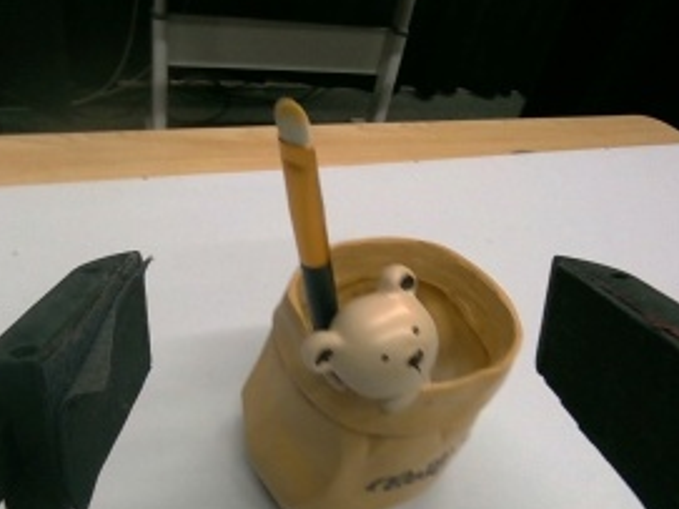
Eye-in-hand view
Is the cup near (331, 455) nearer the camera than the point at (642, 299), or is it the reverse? The point at (642, 299).
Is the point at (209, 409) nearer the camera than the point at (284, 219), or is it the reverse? The point at (209, 409).
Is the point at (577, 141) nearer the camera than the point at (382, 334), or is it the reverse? The point at (382, 334).
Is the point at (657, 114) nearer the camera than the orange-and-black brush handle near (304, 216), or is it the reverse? The orange-and-black brush handle near (304, 216).
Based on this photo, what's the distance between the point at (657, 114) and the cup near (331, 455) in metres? 1.574 meters.
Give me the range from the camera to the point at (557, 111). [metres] 1.498 meters.
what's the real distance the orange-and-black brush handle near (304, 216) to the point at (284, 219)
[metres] 0.213 meters.
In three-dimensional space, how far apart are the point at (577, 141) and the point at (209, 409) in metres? 0.479 meters.
